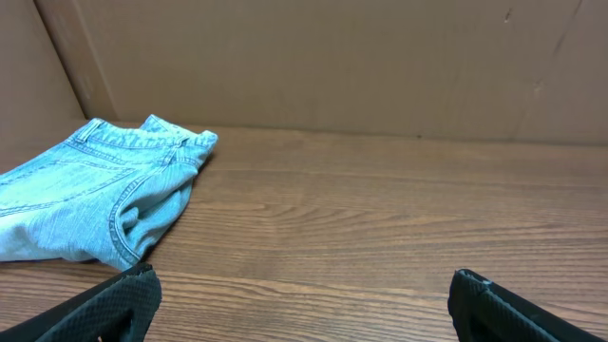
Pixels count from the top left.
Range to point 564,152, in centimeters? 56.3 centimeters.
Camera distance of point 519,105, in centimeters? 55.9 centimeters.
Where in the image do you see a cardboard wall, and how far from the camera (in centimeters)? 332,57, 53.5 centimeters
